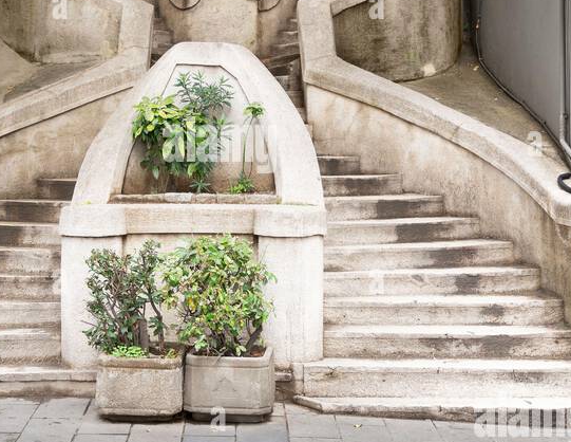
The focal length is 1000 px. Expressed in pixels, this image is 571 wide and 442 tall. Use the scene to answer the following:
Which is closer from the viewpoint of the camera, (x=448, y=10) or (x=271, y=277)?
(x=271, y=277)

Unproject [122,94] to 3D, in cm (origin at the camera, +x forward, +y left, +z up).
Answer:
(1035, 171, 132)

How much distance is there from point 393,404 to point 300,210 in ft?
5.24

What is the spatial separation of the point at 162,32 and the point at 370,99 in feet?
13.8

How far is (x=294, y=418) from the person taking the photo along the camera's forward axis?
7.27 metres

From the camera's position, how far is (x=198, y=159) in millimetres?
8489

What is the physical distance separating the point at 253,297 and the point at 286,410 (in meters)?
0.95

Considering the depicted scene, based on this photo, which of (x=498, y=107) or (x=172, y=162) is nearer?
(x=172, y=162)

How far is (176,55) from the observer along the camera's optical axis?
9328 mm

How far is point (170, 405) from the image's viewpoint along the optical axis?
276 inches

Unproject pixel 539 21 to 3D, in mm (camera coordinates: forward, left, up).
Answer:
(10664, -2670, 2099)

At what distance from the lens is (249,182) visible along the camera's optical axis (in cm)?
857

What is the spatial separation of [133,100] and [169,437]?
317 cm

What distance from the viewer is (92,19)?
494 inches

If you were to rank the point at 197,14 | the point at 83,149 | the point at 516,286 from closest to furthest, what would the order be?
the point at 516,286
the point at 83,149
the point at 197,14

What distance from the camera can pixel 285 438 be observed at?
680 centimetres

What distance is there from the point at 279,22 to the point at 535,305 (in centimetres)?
666

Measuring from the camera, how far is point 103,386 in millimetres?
7027

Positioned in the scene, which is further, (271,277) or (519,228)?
(519,228)

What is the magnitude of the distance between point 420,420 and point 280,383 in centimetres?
107

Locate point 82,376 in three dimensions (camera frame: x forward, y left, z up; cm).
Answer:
(764, 156, -120)

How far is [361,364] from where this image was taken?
7.63m

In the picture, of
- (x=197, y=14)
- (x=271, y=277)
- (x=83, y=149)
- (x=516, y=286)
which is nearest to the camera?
(x=271, y=277)
